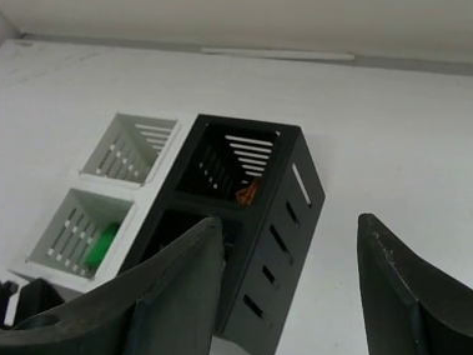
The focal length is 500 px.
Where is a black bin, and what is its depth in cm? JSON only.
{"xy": [242, 171], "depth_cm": 52.8}
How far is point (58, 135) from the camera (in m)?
0.70
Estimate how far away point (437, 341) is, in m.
0.06
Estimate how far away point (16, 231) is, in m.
0.61
